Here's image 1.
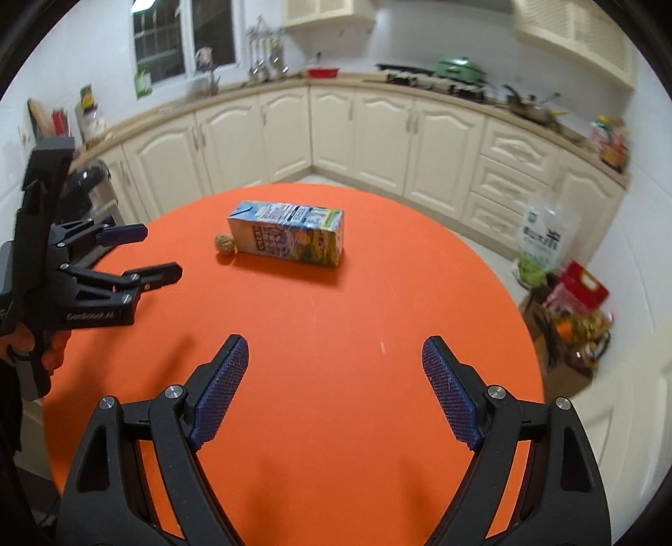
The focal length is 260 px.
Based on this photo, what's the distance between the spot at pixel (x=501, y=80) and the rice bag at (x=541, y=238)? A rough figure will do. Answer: Around 112 cm.
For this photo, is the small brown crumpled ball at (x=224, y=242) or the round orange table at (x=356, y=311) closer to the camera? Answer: The round orange table.
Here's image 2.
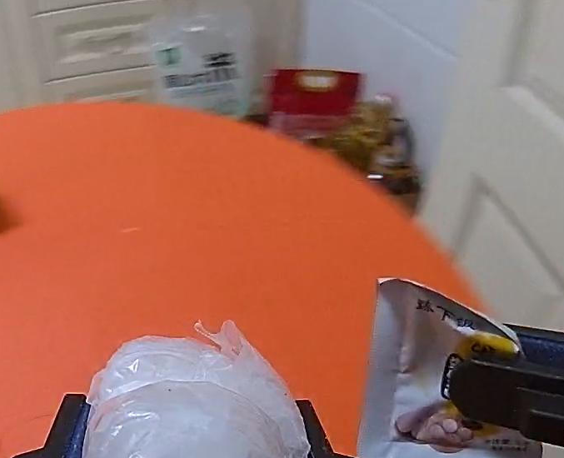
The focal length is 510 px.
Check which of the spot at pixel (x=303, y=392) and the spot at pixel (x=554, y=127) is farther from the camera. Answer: The spot at pixel (x=554, y=127).
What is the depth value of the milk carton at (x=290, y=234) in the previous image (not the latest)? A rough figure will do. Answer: Around 24 cm.
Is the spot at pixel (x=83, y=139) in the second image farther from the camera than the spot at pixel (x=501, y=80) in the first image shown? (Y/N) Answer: N.
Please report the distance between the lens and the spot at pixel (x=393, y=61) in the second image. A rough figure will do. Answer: Around 121 cm.
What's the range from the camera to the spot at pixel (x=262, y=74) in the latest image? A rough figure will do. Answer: Around 171 cm.
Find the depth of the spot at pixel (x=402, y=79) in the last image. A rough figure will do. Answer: Around 119 cm.
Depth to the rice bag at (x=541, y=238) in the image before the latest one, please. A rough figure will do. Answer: Around 97 cm.
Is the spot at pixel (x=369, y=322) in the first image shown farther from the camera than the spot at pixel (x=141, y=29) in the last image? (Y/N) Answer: N.
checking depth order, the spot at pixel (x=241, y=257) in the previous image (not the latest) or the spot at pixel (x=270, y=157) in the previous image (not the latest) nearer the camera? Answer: The spot at pixel (x=241, y=257) in the previous image (not the latest).
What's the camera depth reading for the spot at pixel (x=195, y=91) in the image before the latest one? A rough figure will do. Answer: Around 135 cm.
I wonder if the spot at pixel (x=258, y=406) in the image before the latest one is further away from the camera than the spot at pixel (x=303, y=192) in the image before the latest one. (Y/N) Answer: N.
